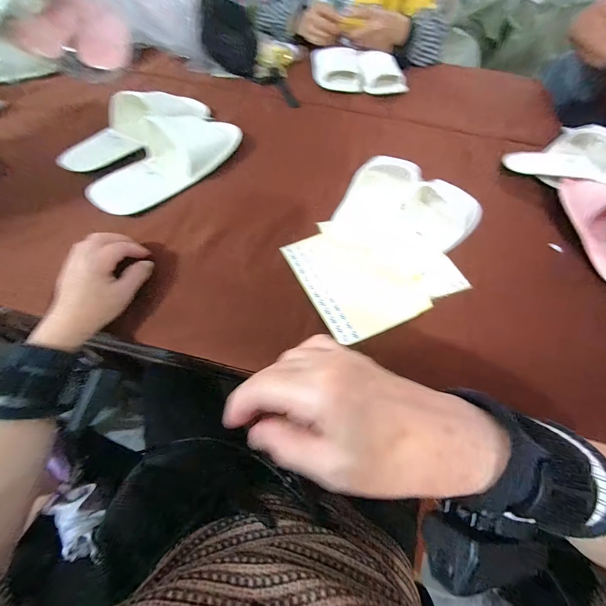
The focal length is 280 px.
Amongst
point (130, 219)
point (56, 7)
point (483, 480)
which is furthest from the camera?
point (56, 7)

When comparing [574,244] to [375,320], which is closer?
[375,320]

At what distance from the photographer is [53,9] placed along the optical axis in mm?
577

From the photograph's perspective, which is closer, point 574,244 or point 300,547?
point 300,547

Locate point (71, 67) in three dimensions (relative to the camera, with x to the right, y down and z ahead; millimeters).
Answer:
(-498, -507, 602)

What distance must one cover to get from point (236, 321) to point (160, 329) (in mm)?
92

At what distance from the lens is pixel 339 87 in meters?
0.66

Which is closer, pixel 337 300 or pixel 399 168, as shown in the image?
pixel 337 300

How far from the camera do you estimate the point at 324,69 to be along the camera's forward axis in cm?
66.7

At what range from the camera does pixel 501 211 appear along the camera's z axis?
0.51 meters

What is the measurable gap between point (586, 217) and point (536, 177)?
0.12 meters

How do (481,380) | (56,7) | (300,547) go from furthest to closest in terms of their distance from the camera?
(56,7)
(481,380)
(300,547)

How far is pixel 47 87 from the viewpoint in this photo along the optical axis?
0.57 meters

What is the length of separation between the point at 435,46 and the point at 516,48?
3.871 feet

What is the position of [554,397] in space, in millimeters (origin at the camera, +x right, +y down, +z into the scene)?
(358, 134, 397)

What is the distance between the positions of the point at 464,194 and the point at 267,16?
799 mm

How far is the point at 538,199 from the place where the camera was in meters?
0.50

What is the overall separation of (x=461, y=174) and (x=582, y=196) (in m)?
0.19

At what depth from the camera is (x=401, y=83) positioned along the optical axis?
0.66 metres

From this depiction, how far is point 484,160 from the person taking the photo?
547 mm

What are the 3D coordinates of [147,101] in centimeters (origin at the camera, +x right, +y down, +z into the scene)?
(-24.7, -32.2, 44.6)

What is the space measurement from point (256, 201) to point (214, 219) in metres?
0.07

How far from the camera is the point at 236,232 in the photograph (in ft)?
1.38
